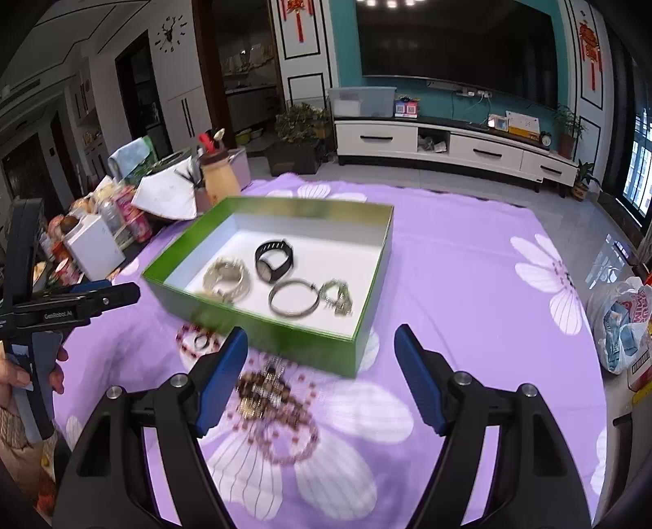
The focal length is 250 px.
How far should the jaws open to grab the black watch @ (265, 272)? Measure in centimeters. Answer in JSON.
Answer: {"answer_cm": 5.0}
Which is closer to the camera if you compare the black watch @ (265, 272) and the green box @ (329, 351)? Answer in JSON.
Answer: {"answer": "green box"}
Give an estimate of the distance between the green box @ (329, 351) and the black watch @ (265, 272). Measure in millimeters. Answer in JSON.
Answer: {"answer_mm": 158}
